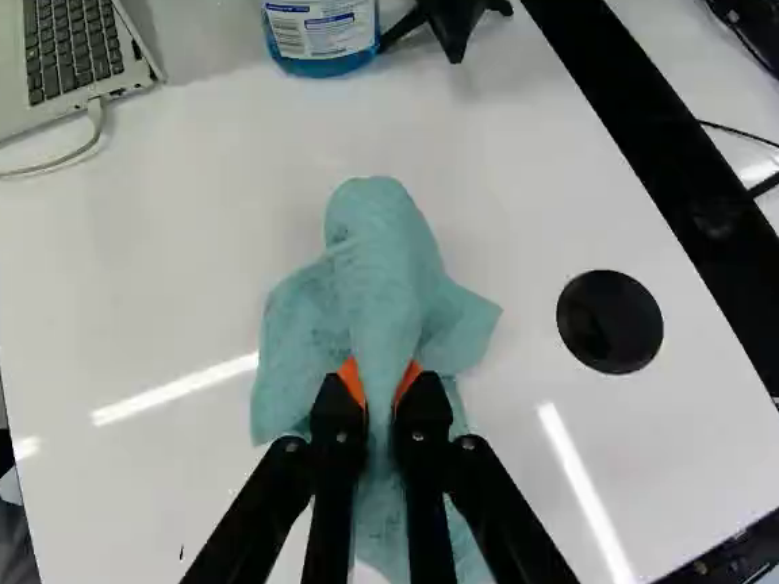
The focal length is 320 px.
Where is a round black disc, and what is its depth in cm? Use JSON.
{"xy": [610, 322], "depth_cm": 26.8}
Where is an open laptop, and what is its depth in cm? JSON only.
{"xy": [65, 38], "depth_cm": 32.1}
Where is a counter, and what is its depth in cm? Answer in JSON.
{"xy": [138, 295], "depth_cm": 27.6}
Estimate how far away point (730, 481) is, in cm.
24.0
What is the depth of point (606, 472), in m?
0.243
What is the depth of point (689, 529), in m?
0.233
